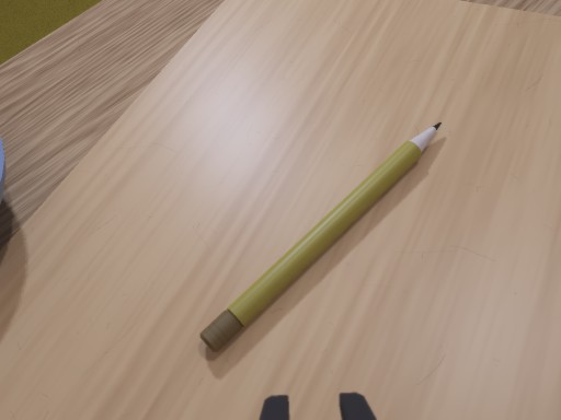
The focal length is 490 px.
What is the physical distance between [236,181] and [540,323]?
14.2 cm

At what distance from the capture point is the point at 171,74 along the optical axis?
0.291 m

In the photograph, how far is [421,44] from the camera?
276mm

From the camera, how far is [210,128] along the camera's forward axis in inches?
10.27

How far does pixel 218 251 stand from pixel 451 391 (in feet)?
0.356

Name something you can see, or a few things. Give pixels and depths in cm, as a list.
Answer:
- pen (312, 243): 20.2 cm

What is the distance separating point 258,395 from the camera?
18.0 cm

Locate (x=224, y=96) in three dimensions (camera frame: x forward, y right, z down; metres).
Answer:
(0.273, -0.031, -0.063)

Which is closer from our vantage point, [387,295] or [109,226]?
[387,295]

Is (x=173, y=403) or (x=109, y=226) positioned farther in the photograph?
(x=109, y=226)

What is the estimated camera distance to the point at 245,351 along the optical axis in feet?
0.623

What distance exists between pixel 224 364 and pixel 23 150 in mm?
174

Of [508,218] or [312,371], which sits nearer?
[312,371]

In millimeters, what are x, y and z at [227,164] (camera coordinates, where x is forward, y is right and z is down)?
(245, -27, -23)

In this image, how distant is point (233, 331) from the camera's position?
0.188 metres

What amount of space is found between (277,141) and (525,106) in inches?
4.82

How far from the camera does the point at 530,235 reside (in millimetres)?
201

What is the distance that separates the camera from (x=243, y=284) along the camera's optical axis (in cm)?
20.6
